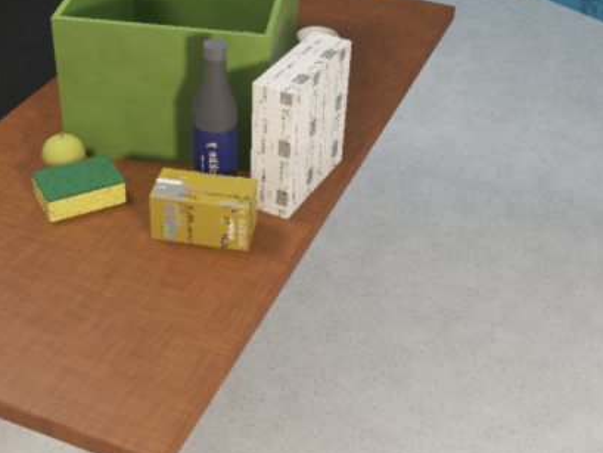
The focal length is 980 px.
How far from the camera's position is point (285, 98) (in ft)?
4.070

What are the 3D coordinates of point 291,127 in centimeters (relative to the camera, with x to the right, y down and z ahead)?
(-1.3, -12.7, 126.2)

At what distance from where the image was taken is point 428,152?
2.959 meters

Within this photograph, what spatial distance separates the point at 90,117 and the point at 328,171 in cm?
35.3

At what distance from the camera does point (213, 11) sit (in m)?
1.717

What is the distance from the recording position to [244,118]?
138.5cm

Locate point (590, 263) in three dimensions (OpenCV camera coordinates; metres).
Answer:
(0.754, 0.096, 2.578)

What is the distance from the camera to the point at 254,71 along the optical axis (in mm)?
1337

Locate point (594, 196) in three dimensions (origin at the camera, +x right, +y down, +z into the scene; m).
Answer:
(0.838, -0.084, 2.818)

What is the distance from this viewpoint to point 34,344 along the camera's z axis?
114.2 cm

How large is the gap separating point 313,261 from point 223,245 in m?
1.243

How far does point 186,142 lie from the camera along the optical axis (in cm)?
141.9

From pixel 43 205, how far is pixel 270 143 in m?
0.322

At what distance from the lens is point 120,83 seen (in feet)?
4.496

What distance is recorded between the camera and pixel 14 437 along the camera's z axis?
80.12 inches

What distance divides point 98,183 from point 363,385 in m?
1.043
